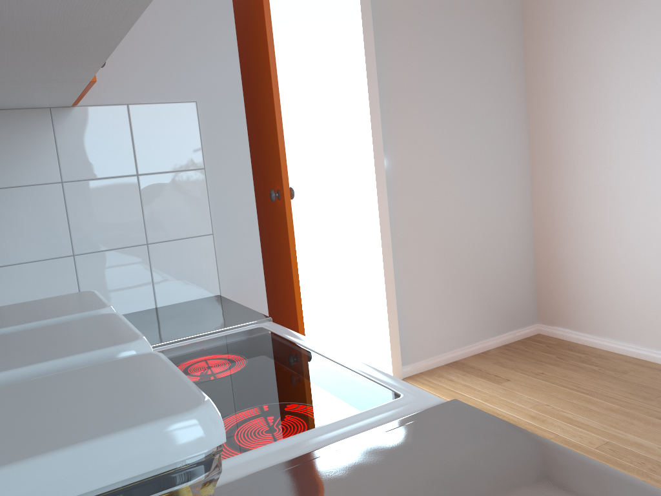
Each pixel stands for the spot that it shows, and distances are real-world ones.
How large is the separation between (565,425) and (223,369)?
197 cm

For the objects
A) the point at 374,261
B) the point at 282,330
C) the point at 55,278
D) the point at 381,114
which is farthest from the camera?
the point at 374,261

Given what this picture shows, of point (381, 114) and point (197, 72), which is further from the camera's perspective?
point (381, 114)

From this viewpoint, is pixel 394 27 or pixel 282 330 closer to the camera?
pixel 282 330

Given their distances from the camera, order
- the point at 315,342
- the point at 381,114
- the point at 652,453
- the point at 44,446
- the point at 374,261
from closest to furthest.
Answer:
the point at 44,446, the point at 315,342, the point at 652,453, the point at 381,114, the point at 374,261

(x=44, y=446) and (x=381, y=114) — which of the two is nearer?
(x=44, y=446)

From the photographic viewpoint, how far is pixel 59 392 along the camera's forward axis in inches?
9.0

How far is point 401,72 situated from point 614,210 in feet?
4.52

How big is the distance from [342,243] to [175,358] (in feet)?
50.9

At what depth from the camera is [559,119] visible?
331cm

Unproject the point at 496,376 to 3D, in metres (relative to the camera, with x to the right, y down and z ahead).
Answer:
(0.97, 0.72, 3.04)

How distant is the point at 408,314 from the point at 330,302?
6476mm

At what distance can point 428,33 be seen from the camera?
3101 millimetres

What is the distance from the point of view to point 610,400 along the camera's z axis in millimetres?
2629

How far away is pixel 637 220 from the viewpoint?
9.83 feet

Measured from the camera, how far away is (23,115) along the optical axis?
4.55 feet

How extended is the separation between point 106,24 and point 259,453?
58 cm

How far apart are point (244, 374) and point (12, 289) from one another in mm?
755

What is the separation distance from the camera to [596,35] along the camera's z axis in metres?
3.04

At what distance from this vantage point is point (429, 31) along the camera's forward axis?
3.10m

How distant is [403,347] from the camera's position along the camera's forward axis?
316 cm

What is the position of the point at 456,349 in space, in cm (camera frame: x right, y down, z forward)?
(84, 63, 335)

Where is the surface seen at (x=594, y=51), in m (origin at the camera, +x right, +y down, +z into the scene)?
(1.51, -1.01, 3.06)
